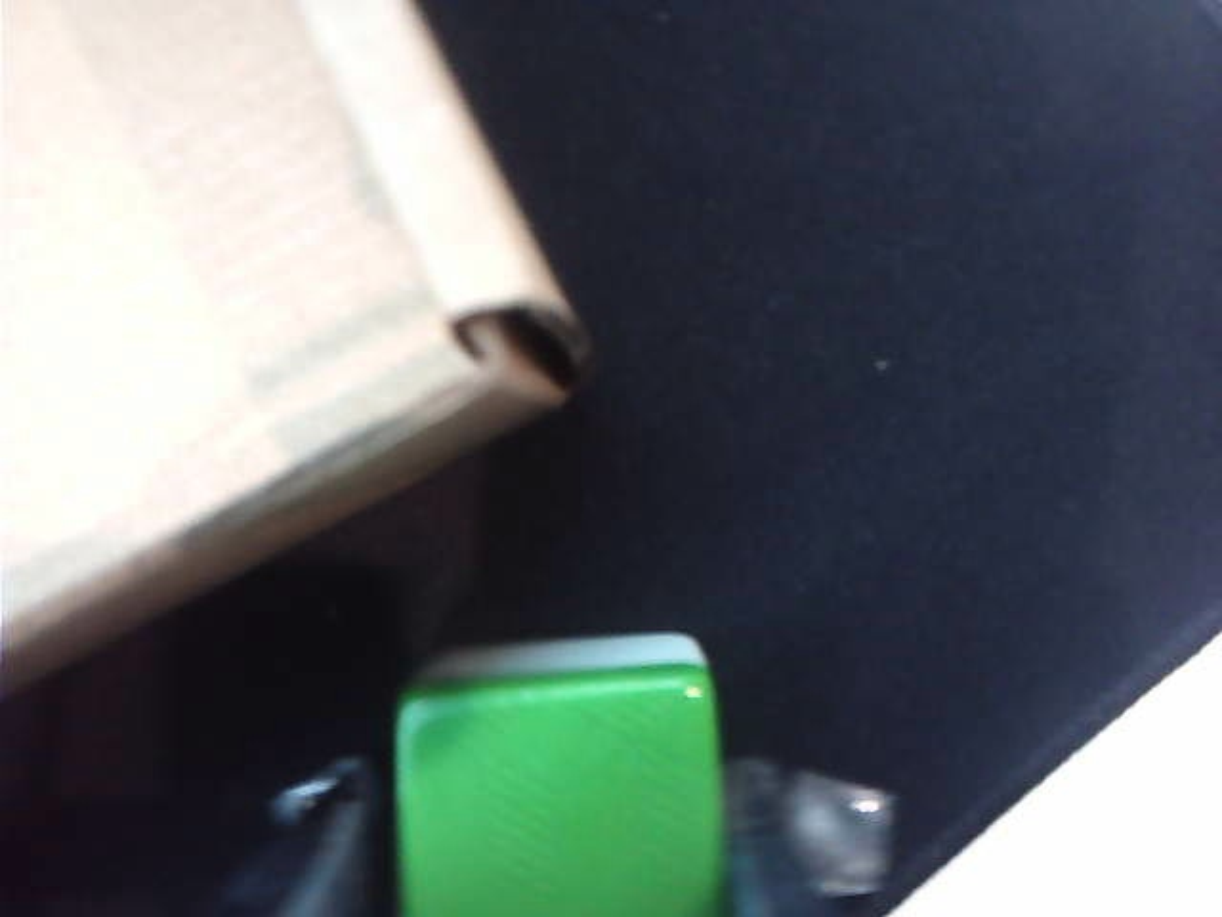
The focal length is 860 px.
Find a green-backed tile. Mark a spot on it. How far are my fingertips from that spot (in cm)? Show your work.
Where the fingertips would meet: at (542, 808), depth ≈ 9.5 cm
Green-backed tile: at (558, 774), depth ≈ 8.5 cm
Ahead = object depth − fingertip depth = 8.5 − 9.5 = -1.0 cm
Right of the fingertips ≈ 0.3 cm
Down from the fingertips ≈ -0.7 cm
Straight-line distance = √(ahead² + right² + down²) = √((-1.0)² + 0.3² + (-0.7)²) = 1.3 cm
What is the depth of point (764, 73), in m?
0.110
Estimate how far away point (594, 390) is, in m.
0.109
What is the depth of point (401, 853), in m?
0.086
